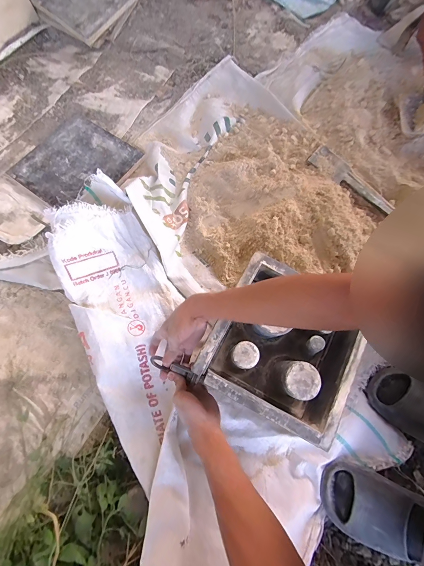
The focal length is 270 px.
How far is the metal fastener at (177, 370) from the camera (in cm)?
48.6
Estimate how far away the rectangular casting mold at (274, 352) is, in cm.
49.1
